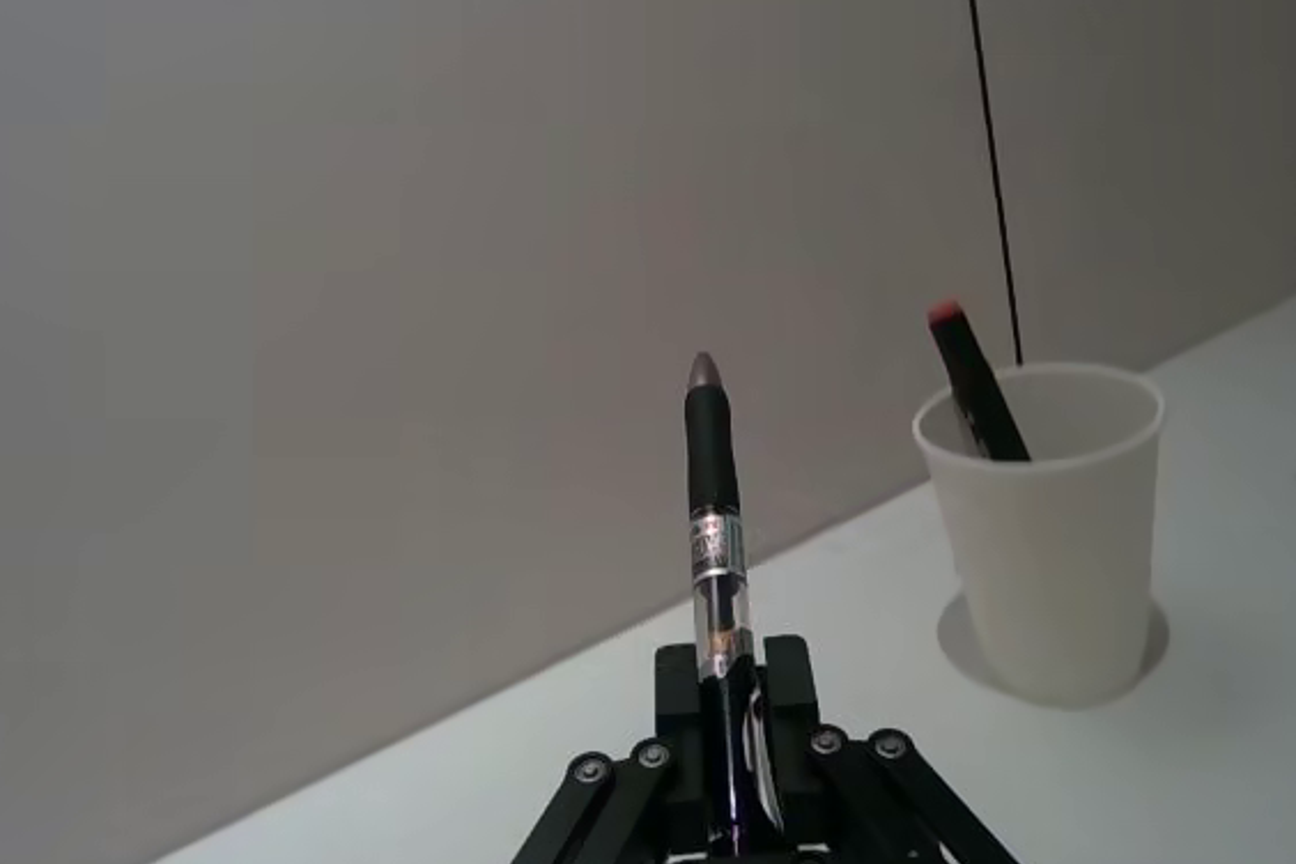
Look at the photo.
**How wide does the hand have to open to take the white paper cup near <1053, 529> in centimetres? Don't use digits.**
Seven centimetres

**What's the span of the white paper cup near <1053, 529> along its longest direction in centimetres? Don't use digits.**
Thirteen centimetres

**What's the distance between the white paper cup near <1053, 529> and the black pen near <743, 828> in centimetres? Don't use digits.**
Twenty centimetres

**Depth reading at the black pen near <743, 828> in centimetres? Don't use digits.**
Fourteen centimetres

